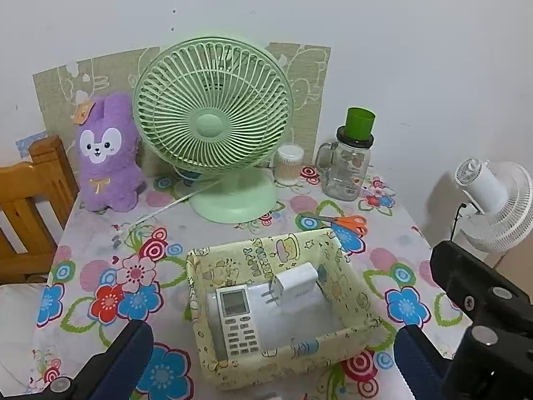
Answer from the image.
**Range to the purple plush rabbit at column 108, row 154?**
47 centimeters

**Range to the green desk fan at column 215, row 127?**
35 centimeters

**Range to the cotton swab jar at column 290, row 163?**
59 centimeters

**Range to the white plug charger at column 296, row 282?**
39 centimeters

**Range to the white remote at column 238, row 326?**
37 centimeters

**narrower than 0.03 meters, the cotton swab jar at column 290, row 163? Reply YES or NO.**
NO

